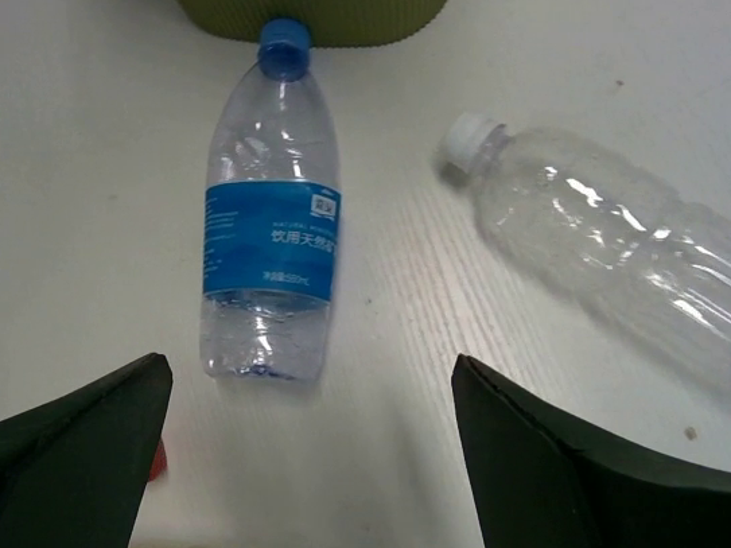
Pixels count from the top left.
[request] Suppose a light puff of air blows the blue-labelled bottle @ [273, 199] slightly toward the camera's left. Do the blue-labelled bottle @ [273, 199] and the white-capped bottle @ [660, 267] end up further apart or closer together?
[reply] Further apart
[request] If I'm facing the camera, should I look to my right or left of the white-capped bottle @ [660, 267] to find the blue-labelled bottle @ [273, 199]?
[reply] Right
